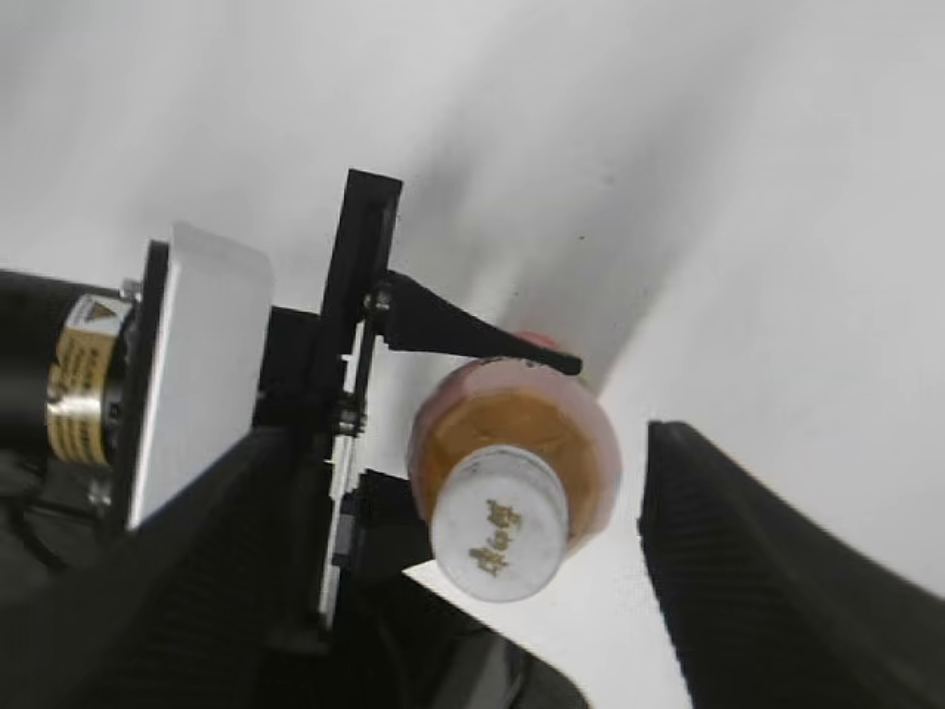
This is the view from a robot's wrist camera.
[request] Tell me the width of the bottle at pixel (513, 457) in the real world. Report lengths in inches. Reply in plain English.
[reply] 2.3 in
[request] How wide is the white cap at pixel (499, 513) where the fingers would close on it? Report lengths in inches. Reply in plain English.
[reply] I'd say 1.2 in.
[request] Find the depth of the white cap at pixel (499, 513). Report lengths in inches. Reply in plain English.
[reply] I'd say 6.1 in.
